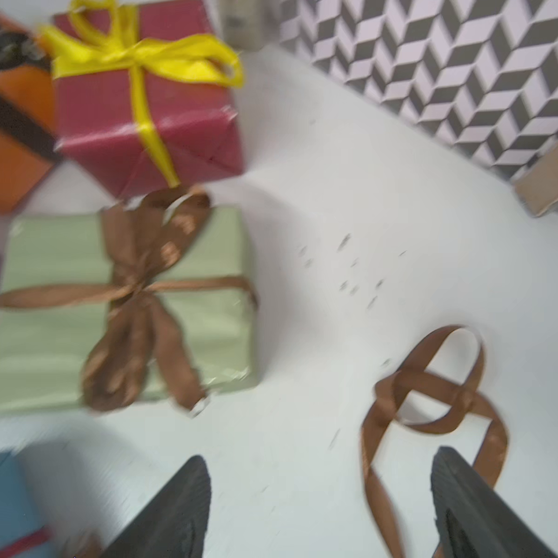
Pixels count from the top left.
Is the loose brown satin ribbon seen at (x=463, y=393) on the gripper's right or left side?
right
Please tell me the depth of the loose brown satin ribbon seen at (x=463, y=393) as seen from the camera. Measure in cm. Just the number.
29.7
